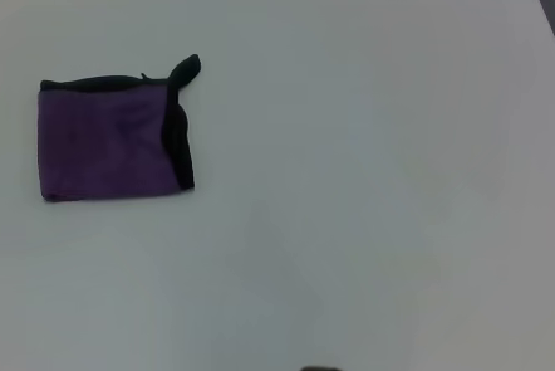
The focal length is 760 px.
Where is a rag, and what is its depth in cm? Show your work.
Position in the image: (113, 141)
Opposite edges: (37, 134), (187, 125)
Size in the image = √((187 - 37)² + (134 - 125)²) = 150 px
True size ≈ 11.4 cm
Depth = focal length × true size / size in the image = 760 × 11.4 / 150 = 57.8 cm
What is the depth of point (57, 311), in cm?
50.8
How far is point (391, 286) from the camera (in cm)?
51.3
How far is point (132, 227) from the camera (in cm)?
54.3
